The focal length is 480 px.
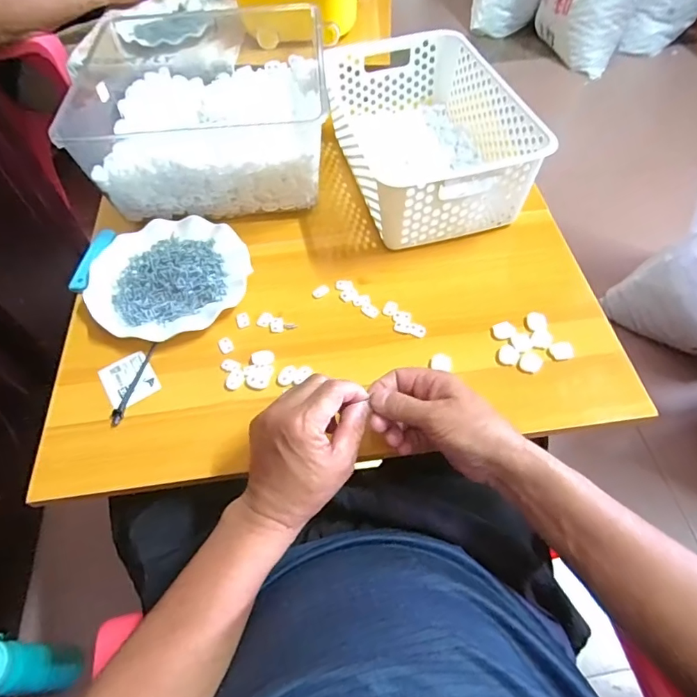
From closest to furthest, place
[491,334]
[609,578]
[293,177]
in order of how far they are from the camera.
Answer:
1. [609,578]
2. [491,334]
3. [293,177]

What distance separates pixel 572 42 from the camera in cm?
167.3

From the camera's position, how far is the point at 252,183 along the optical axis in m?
0.59

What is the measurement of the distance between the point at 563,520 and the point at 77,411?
455 mm

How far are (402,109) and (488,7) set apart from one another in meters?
1.56

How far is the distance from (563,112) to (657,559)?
74.14 inches

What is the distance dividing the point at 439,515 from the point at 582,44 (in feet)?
6.17

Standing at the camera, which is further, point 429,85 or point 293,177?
point 429,85

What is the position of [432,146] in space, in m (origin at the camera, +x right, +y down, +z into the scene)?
(0.117, -0.282, 0.671)

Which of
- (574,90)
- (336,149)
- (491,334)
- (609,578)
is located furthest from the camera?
(574,90)

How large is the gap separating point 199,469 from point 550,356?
1.208 feet

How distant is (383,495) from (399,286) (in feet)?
0.78

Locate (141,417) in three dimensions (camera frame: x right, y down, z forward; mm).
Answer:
(-208, 69, 484)

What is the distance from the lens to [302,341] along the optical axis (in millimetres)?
524

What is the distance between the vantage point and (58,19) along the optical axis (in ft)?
3.19

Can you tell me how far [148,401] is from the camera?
1.621 feet

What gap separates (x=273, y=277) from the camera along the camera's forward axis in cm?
57.9

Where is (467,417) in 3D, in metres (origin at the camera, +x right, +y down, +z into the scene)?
(0.094, 0.054, 0.381)

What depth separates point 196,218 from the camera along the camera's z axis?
0.62 metres

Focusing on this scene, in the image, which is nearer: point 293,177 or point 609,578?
point 609,578

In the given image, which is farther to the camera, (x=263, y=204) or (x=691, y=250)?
(x=691, y=250)

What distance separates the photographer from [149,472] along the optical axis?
45.2 cm

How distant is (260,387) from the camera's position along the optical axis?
49.3cm
